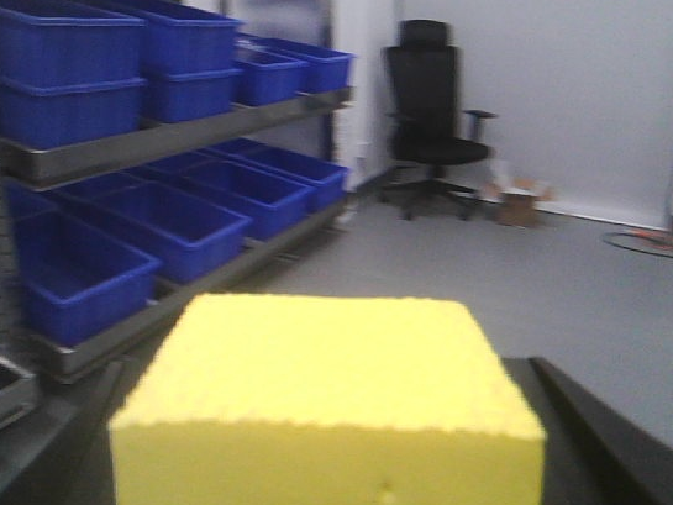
<question>What's farther from the viewpoint: pixel (x=594, y=171) or the yellow foam block at (x=327, y=417)?</question>
<answer>pixel (x=594, y=171)</answer>
<question>depth check: the shelf at (x=168, y=138) beyond pixel (x=87, y=79)? Write 1 for yes and 0 for no.</question>
<answer>1</answer>
<question>Which one is more in the foreground, pixel (x=311, y=301) or pixel (x=368, y=256)?</question>
<answer>pixel (x=311, y=301)</answer>
